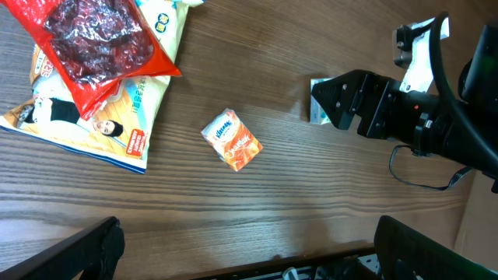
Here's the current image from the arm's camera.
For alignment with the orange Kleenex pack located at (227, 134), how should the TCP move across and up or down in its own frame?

Move 2.8 centimetres left and 6.6 centimetres down.

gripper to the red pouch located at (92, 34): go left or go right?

Should be left.

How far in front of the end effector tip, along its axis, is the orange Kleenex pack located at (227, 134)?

22.9 centimetres in the pointing direction.

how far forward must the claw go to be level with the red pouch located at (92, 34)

Around 17.0 centimetres forward.

